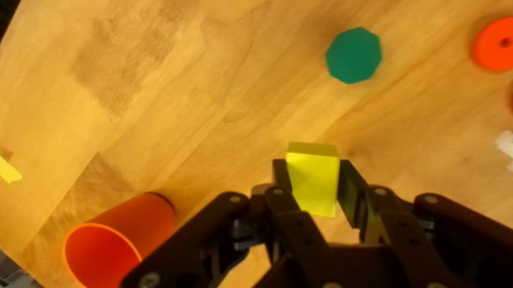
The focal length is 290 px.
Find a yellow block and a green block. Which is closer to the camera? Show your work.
Yellow block: pixel (312, 158), depth ≈ 15.2 cm
Green block: pixel (353, 54), depth ≈ 20.9 cm
Compare the depths: 15.2 < 20.9
Closer to the camera: yellow block
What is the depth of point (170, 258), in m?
0.09
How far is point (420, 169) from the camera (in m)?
0.26
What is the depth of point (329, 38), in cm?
24.4
